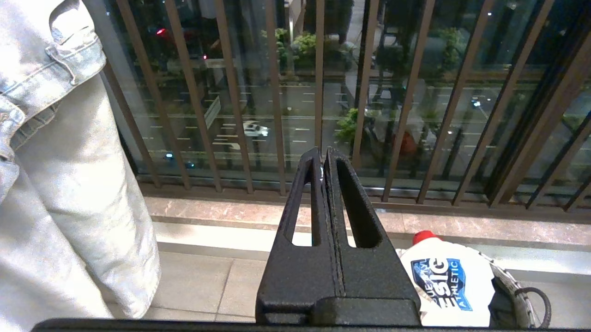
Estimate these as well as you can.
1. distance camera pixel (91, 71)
415 mm
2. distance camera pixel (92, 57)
414 mm
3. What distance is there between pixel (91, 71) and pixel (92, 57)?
19 mm
